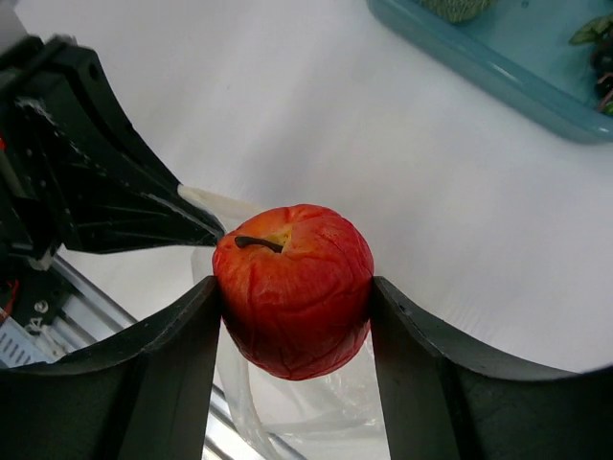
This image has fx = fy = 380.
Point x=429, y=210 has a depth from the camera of 37cm.
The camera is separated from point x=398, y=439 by 10cm.
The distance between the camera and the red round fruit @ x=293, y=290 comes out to 12cm.
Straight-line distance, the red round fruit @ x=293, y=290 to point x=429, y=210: 28cm.
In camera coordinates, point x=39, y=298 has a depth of 42cm.
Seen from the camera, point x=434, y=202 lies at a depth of 37cm.
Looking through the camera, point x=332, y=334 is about 13cm away.
